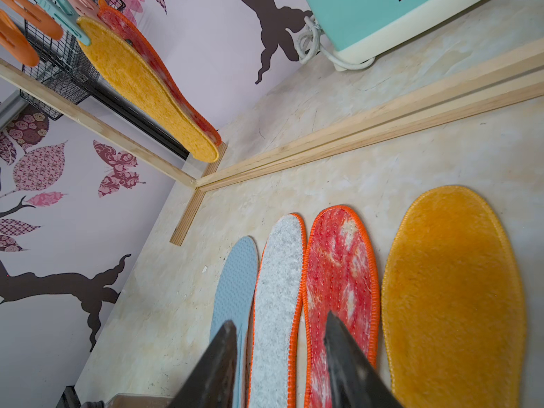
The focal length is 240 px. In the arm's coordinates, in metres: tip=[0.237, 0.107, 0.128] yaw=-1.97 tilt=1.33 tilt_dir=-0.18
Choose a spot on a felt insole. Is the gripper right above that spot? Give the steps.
Felt insole: pixel (452, 291)
Spot straight below the gripper: (394, 377)
Offset right in the image ≈ 0.053 m
Offset up in the image ≈ 0.037 m
Image right, in the arm's axes = (cos(yaw), sin(yaw)) = (cos(-1.97), sin(-1.97)) = (-0.389, -0.921)
Image up, in the arm's axes = (-sin(yaw), cos(yaw)) = (0.921, -0.389)
Move = offset right × image right + offset up × image up = 0.053 × (-0.389, -0.921) + 0.037 × (0.921, -0.389) = (0.013, -0.063) m
Target = tip + move = (0.237, 0.107) + (0.013, -0.063) = (0.250, 0.044) m
Length of the move = √(0.013² + (-0.063)²) = 0.064 m
Lined up (within 0.02 m)? 0.064 ≥ 0.02, so no
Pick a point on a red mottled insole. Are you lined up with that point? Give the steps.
Red mottled insole: pixel (110, 15)
Spot straight below the gripper: (394, 377)
Offset right in the image ≈ -0.131 m
Offset up in the image ≈ 0.327 m
Image right, in the arm's axes = (cos(yaw), sin(yaw)) = (cos(-1.97), sin(-1.97)) = (-0.389, -0.921)
Image up, in the arm's axes = (-sin(yaw), cos(yaw)) = (0.921, -0.389)
Move = offset right × image right + offset up × image up = -0.131 × (-0.389, -0.921) + 0.327 × (0.921, -0.389) = (0.352, -0.007) m
Target = tip + move = (0.237, 0.107) + (0.352, -0.007) = (0.589, 0.100) m
Length of the move = √(0.352² + (-0.007)²) = 0.352 m
Lined up (within 0.02 m)? 0.352 ≥ 0.02, so no
